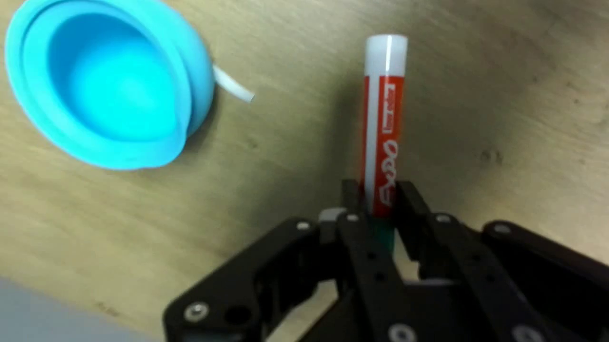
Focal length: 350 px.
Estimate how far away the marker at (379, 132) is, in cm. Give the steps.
Actual size ≈ 8.1 cm
Endpoints: (373, 216), (387, 34)
Apparent size = √((387 − 373)² + (216 − 34)²) = 183 px
Distance from the camera = focal length × actual size ÷ apparent size = 350 × 8.1 ÷ 183 = 15.5 cm
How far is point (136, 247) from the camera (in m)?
0.338
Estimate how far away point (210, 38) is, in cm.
25.3
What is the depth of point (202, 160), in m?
0.294
